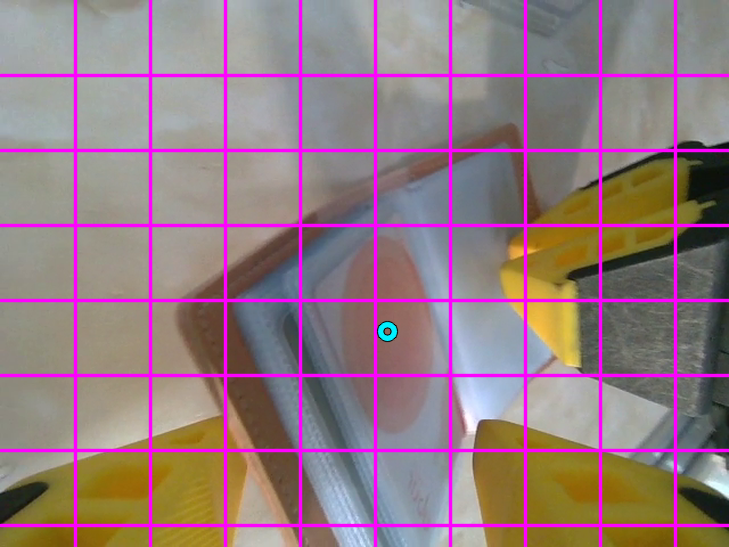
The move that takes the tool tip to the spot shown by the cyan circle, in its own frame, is 0.8 centimeters to the right, 0.2 centimeters up and 4.0 centimeters forward.
